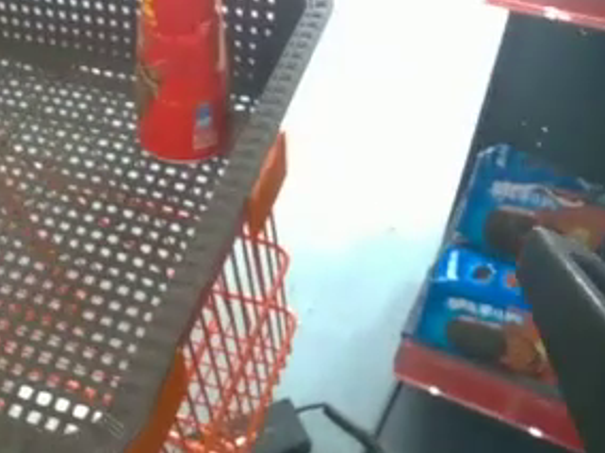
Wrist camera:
Prompt: what depth is the surface at <491, 443> at
Tell me briefly.
Response: Estimated at 99.8 centimetres.

Prompt: Which has more distance from the camera: the surface at <79, 28> or the surface at <69, 305>? Tell me briefly.
Response: The surface at <79, 28>, I'd say.

Prompt: Depth reading at the surface at <94, 37>? Tell me briefly.
Response: Close to 50.0 centimetres.

Prompt: depth from camera for the surface at <211, 230>
Tell me briefly.
Response: Close to 32.0 centimetres.

Prompt: For this image, determine the depth of the surface at <495, 445>. Tell me briefly.
Response: Around 99.6 centimetres.

